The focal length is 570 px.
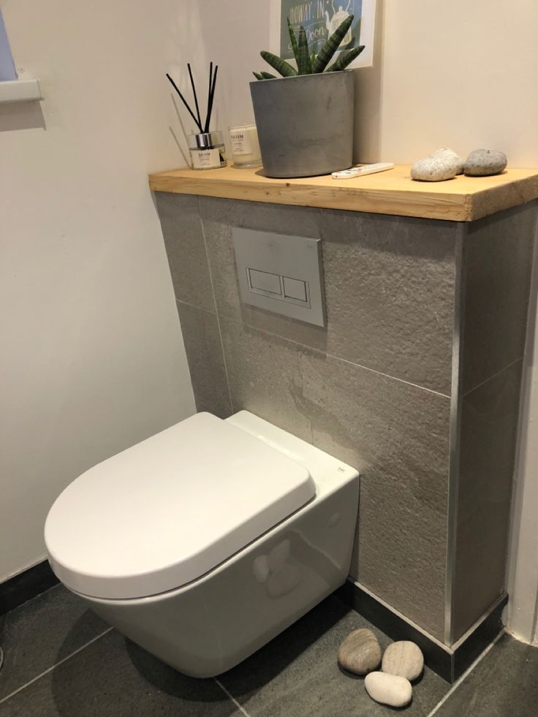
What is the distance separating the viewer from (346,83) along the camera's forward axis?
2.91 ft

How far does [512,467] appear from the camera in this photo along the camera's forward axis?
0.96m

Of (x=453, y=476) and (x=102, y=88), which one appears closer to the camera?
(x=453, y=476)

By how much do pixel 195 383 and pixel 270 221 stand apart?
582mm

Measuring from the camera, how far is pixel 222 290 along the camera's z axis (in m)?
1.20

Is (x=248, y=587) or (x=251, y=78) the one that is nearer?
(x=248, y=587)

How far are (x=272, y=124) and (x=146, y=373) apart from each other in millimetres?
684

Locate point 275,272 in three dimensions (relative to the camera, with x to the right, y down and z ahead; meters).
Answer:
(0.01, -0.15, 1.02)

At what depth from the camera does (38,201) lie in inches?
43.8

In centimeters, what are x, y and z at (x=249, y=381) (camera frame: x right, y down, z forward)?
(-4, 5, 123)

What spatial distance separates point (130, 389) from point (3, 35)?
2.45 feet

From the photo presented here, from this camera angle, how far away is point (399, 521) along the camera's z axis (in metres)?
0.98

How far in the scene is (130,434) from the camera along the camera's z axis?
1.39 m

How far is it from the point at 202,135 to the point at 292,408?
594 millimetres

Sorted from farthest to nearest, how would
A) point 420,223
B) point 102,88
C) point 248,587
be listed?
point 102,88, point 248,587, point 420,223

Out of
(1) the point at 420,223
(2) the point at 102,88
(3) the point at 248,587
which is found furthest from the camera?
(2) the point at 102,88

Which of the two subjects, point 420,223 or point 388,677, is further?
point 388,677

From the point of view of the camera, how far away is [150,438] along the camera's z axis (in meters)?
1.12

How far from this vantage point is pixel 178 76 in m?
1.23

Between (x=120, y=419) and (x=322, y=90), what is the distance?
857 mm

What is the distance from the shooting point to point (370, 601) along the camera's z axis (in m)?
1.12

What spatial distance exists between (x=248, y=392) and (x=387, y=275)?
0.52 m

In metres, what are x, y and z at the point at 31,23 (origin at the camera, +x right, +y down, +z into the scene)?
(-0.43, -0.61, 1.02)
